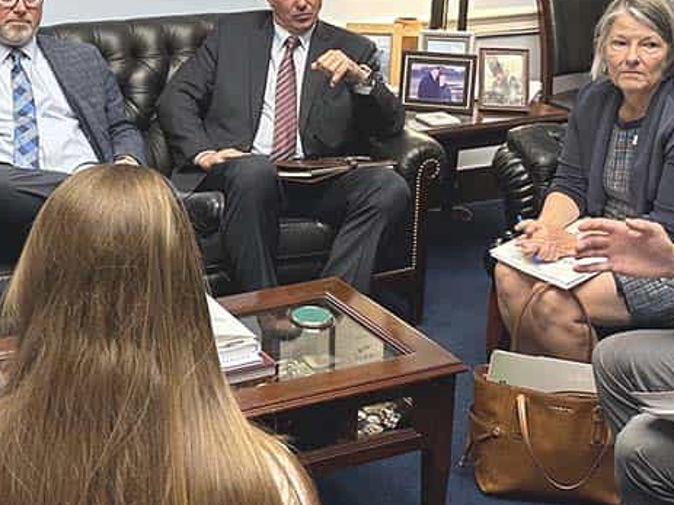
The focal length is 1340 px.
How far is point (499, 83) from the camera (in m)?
4.547
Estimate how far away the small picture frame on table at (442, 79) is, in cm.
442.2
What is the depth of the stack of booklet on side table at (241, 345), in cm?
270.9
